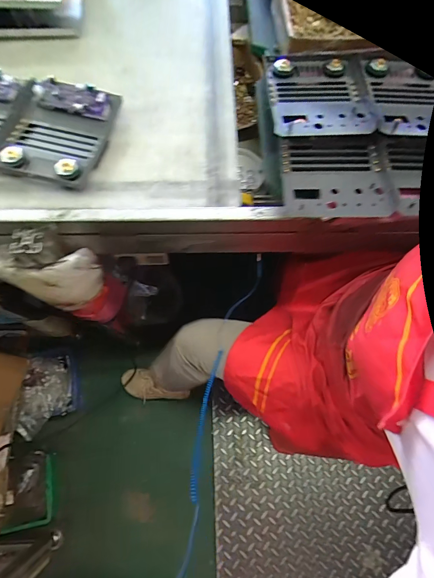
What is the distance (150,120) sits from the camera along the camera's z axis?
0.536 m

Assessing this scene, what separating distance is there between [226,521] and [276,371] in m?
0.680

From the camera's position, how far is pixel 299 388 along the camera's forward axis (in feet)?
1.838

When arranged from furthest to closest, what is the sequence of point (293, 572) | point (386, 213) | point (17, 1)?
point (293, 572)
point (17, 1)
point (386, 213)

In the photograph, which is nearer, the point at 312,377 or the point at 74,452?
the point at 312,377

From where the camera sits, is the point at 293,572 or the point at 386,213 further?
the point at 293,572

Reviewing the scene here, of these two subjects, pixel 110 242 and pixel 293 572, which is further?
pixel 293 572

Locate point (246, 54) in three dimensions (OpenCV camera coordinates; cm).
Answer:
(5.9, -46.3, 63.7)

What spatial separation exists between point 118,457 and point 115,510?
146mm

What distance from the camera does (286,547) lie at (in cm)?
96.4

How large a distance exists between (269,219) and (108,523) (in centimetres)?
103.3

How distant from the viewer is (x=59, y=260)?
0.504m

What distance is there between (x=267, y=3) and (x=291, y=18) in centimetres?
6.2

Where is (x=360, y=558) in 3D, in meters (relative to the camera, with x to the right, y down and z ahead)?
(0.425, 0.800, 0.958)

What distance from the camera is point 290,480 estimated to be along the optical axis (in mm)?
1021

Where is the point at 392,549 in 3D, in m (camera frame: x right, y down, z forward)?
(0.523, 0.775, 0.959)

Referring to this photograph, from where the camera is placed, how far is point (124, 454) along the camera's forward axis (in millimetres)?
1028

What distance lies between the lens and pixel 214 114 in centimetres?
55.5

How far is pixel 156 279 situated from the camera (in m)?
1.051

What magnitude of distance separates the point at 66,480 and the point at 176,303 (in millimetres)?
627

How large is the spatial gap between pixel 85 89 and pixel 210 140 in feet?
0.704

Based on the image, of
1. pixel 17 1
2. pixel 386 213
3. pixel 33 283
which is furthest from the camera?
pixel 17 1

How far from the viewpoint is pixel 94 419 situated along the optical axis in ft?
3.360
